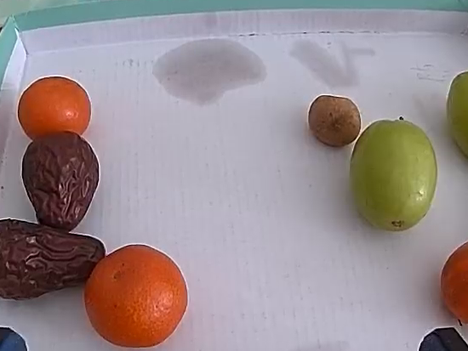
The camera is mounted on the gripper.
Imagine someone sliding the small orange at [134, 291] over to the green fruit at [393, 168]. Right or left, in the image?
Answer: right
Should the small orange at [134, 291] go down or up in the frame in order to reach the green fruit at [393, 168]?
Answer: up
Is the gripper opening of 7 centimeters wide enough to fit around the small orange at [134, 291]? Reply YES or NO.
Answer: YES
